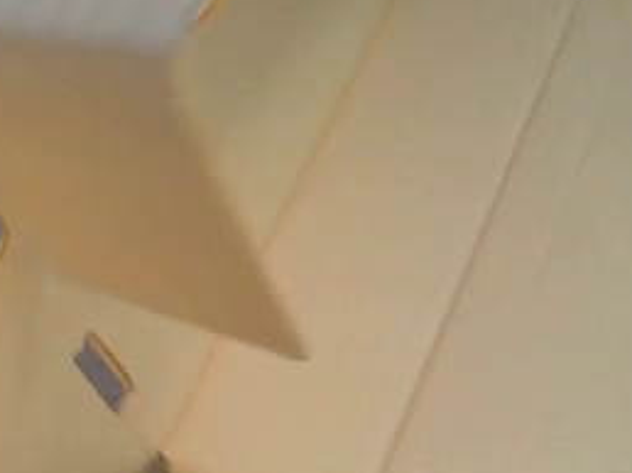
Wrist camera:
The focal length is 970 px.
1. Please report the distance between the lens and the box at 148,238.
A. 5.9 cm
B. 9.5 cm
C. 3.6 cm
B
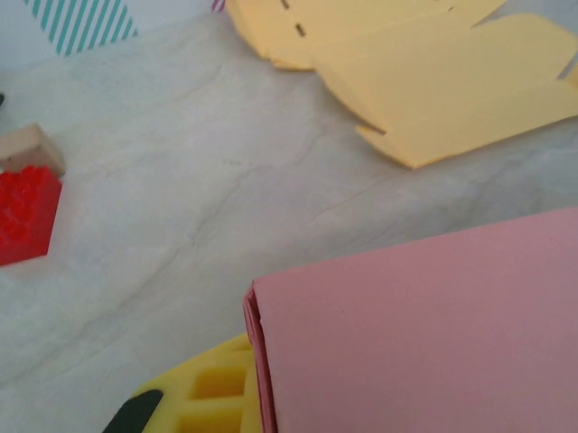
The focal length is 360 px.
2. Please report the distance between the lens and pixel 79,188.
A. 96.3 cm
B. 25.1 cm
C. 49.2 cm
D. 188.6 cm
B
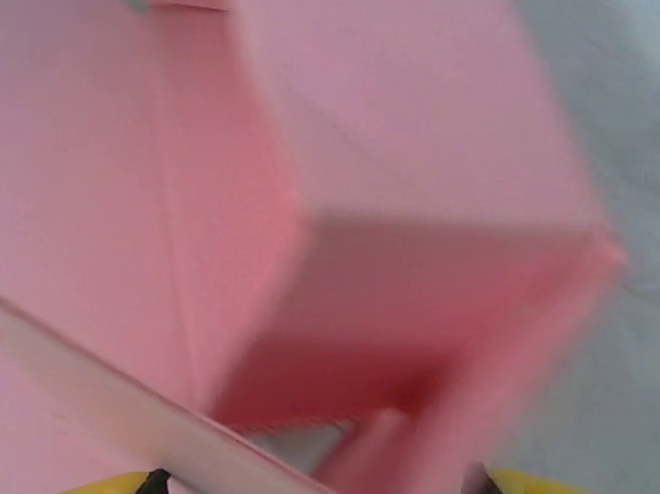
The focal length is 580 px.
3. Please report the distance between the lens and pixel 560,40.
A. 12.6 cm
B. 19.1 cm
B
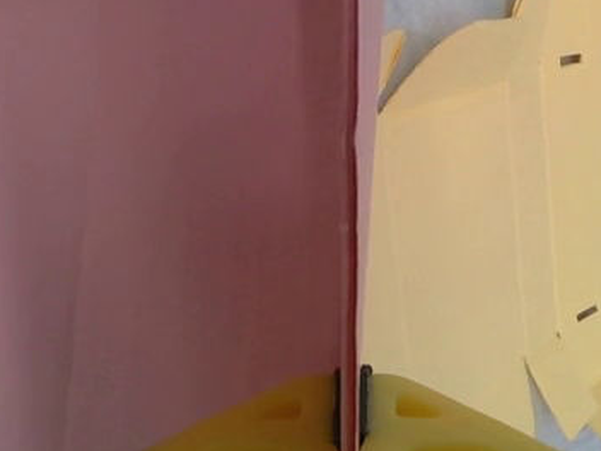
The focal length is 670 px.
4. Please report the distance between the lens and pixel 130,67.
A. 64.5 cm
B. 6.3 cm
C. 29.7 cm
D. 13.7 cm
D
